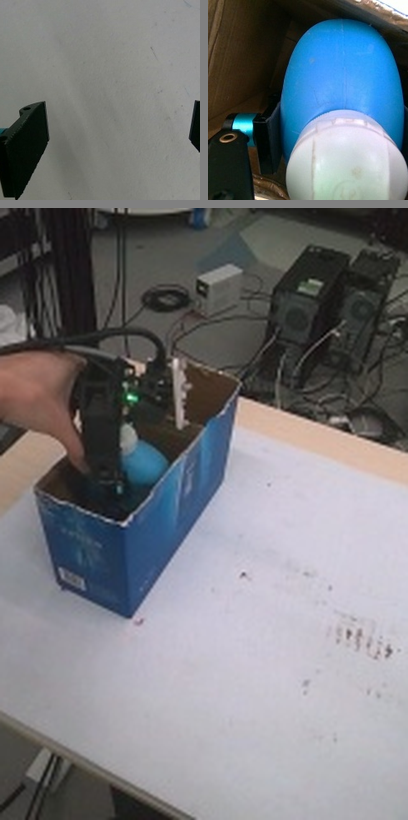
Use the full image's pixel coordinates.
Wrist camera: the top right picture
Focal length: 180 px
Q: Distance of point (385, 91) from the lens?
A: Roughly 7.5 cm.
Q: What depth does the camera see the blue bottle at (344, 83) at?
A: Roughly 7.3 cm.
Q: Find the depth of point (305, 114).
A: Roughly 7.6 cm.
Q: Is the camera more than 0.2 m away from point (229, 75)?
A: No.
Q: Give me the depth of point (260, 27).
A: Roughly 14.7 cm.
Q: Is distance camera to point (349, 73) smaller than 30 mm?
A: No.
